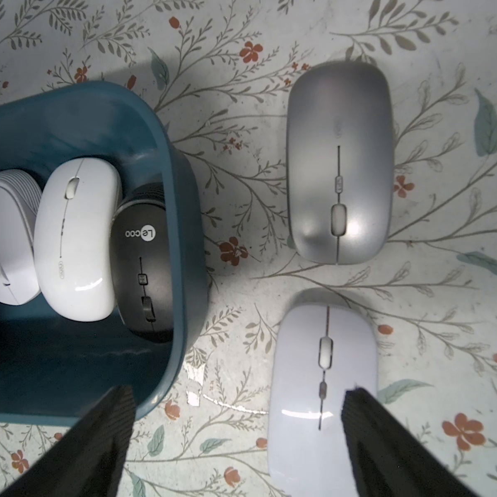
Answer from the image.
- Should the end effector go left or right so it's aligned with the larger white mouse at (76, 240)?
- left
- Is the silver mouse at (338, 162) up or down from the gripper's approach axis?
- up
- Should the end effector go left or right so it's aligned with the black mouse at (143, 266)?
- left
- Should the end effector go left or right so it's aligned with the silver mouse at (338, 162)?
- right
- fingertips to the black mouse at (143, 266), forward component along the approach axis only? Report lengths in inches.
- 3.3 inches
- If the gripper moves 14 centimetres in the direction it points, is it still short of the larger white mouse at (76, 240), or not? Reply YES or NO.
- NO
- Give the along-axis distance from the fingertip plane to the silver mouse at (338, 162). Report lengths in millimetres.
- 90 millimetres
